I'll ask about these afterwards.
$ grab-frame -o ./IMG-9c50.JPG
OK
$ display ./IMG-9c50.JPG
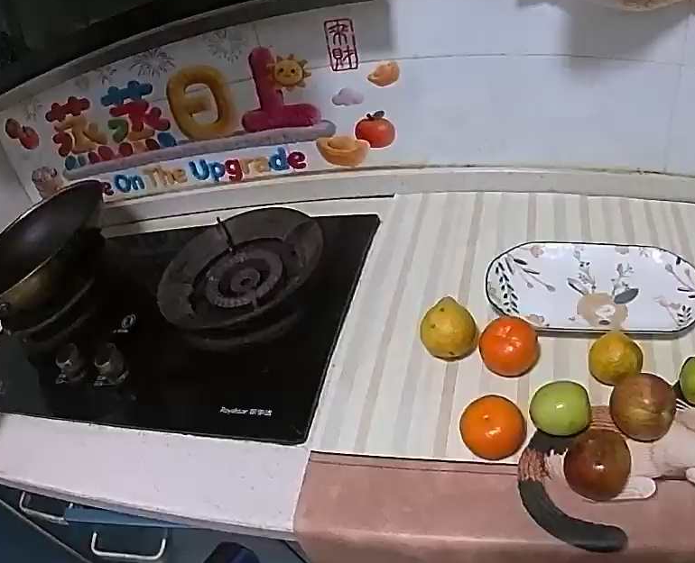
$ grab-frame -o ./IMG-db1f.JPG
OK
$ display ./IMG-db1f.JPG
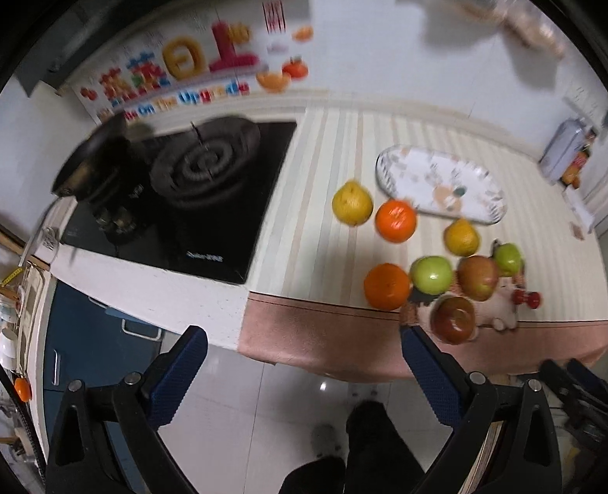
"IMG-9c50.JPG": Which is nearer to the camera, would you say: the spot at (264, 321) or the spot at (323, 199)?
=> the spot at (264, 321)
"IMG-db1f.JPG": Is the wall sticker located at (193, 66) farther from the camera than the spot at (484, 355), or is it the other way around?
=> the wall sticker located at (193, 66)
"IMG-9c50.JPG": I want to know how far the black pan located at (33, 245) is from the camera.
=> 95.2 cm
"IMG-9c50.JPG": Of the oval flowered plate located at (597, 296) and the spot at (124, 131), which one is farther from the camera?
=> the spot at (124, 131)
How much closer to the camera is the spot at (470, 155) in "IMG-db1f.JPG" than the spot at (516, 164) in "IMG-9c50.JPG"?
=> 38.7 cm
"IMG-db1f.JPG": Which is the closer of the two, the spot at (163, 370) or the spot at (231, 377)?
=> the spot at (163, 370)
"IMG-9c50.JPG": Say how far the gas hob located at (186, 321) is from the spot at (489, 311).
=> 39.5 cm
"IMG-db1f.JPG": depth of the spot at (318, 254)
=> 36.5 cm
